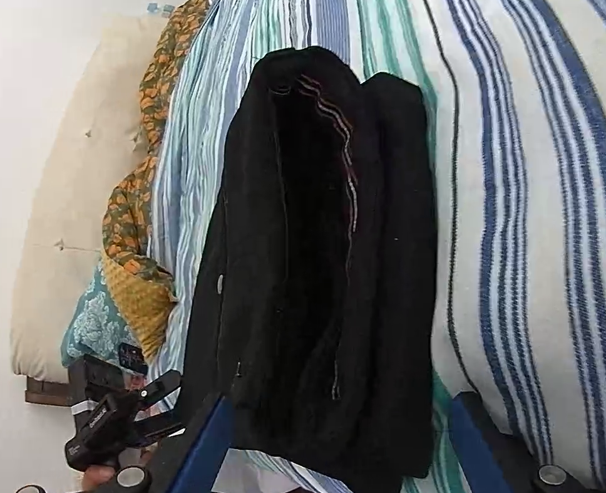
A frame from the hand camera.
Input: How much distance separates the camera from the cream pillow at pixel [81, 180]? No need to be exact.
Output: 118cm
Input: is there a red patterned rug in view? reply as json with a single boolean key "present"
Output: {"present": false}
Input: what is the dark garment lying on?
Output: it's lying on striped fabric in white, blue and green, like a bed cover.
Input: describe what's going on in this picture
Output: a black piece of clothing is laid out lengthwise on striped fabric, with a thin striped trim showing along its inside. off to the left there's a cream cushion, some orange floral fabric and a teal patterned cushion. a hand is holding a black gripper device at the lower left, and parts of another gripper stick in at the bottom edge.
